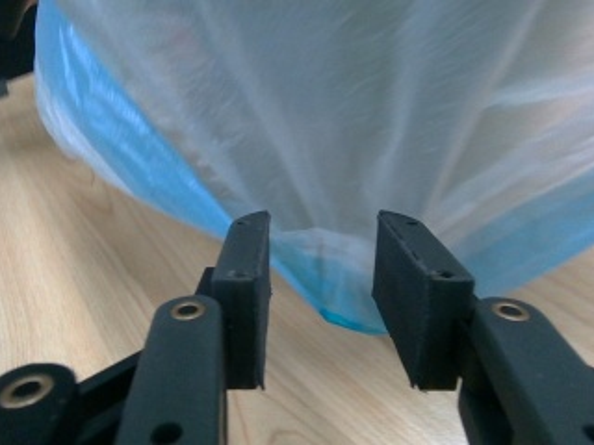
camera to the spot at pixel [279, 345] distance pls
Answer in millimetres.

~173mm

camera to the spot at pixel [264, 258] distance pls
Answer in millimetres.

~87mm

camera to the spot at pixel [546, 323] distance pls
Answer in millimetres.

~66mm

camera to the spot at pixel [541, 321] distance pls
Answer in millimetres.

~67mm

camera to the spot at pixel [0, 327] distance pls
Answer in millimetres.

~195mm

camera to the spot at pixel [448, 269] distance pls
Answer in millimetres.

~75mm

